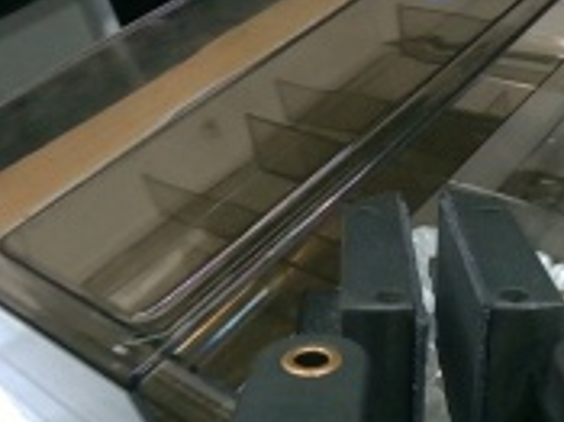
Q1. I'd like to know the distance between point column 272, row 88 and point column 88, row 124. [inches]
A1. They're about 2.6in apart.

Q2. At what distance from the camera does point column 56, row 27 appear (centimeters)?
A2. 191.7cm or so.

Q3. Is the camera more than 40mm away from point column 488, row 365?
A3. Yes

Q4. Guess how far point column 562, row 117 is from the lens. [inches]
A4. I'd say 8.0in.

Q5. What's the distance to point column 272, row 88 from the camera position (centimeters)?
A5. That's 26.1cm.

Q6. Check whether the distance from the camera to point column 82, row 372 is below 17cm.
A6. Yes

